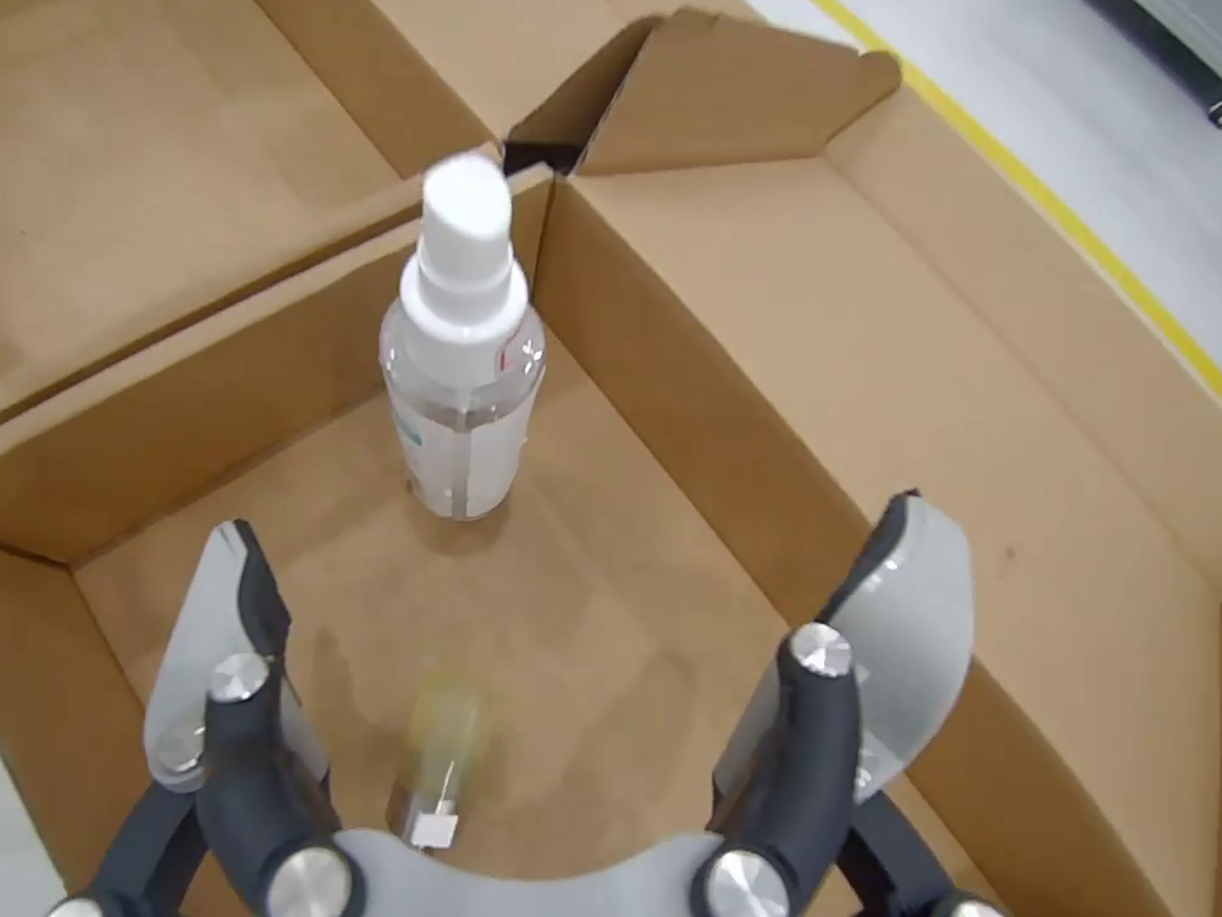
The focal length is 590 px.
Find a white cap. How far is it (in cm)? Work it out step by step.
Position in the image: (463, 286)
Opposite edges: (452, 158), (471, 386)
Size in pixels = √((471 - 452)² + (386 - 158)²) = 229 px
Actual size ≈ 4.6 cm
Depth = focal length · actual size / size in pixels = 590 · 4.6 / 229 = 11.9 cm
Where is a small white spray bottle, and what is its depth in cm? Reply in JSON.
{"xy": [463, 343], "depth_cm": 11.8}
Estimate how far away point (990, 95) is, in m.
1.44
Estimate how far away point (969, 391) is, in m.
0.24
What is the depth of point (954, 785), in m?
0.19
